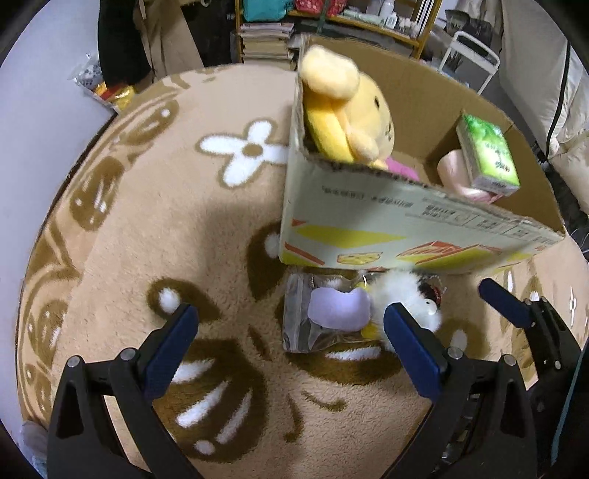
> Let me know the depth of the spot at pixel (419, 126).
Seen from the camera, the spot at pixel (419, 126) lies at a depth of 182 mm.
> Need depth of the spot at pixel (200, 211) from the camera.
Looking through the camera, the spot at pixel (200, 211) is about 175 mm away.
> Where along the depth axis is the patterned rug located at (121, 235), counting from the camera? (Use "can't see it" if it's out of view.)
The patterned rug located at (121, 235) is at a depth of 165 mm.
